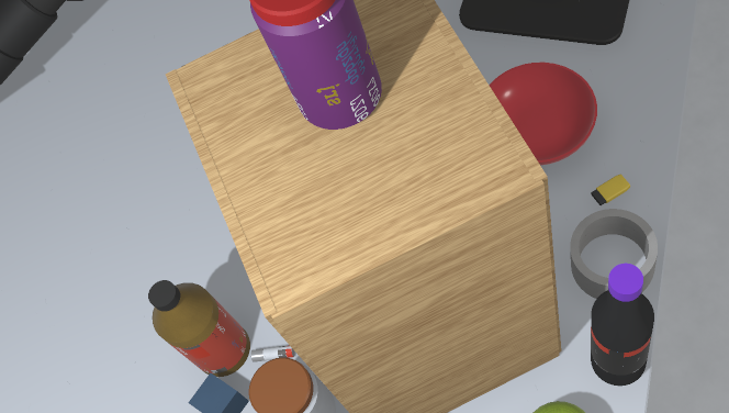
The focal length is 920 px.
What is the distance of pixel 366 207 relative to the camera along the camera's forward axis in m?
0.696

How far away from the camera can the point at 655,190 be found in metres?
1.090

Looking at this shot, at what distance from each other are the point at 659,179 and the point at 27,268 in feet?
2.679

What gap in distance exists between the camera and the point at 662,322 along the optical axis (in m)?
1.774

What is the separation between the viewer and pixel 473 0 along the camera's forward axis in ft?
4.150

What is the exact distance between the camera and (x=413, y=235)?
67.7cm

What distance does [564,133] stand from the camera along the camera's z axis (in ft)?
3.762

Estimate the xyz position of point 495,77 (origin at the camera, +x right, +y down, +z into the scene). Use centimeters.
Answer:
(17.2, -16.9, 121.2)

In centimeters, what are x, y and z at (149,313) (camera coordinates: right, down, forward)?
(-26.8, 13.4, 116.1)

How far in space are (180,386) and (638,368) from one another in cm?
53.1

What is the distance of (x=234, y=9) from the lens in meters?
1.364

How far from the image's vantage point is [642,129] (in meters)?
1.131

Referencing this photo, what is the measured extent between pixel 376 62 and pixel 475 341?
29.1cm

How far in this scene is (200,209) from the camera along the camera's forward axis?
1217mm

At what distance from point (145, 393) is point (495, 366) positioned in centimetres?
43.2

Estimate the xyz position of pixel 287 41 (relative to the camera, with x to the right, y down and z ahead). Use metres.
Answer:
(-0.052, -0.112, 0.631)
